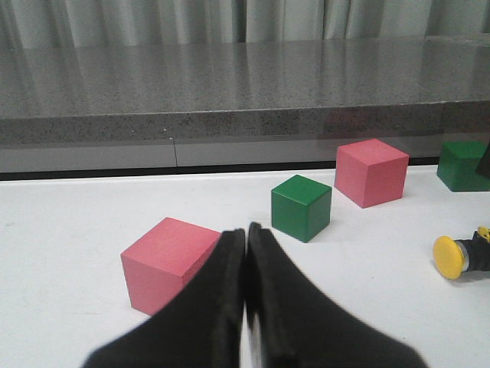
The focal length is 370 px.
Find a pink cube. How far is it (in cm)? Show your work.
Pixel: (172, 261)
Edges: (128, 294), (197, 225)
Size in the image = sqrt((197 - 128)^2 + (294 - 225)^2) = 98 px
Real size: about 8.1 cm
Distance = focal length * real size / size in the image = 370 * 8.1 / 98 = 30.6 cm
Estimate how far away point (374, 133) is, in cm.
53.1
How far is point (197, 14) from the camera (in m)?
1.125
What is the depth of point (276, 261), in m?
0.096
